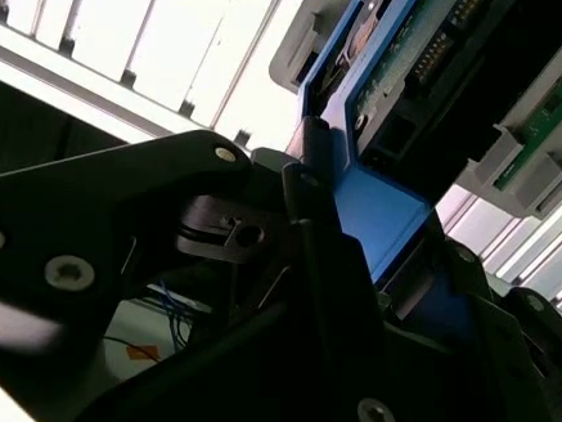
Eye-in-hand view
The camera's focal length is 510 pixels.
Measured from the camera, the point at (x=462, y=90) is 114mm away.
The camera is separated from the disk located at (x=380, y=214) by 131mm.
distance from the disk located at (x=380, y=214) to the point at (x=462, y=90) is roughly 37mm
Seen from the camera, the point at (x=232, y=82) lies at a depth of 322mm.
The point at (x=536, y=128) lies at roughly 295mm from the camera.
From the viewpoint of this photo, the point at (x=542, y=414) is 76mm away.
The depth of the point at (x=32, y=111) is 1247mm.
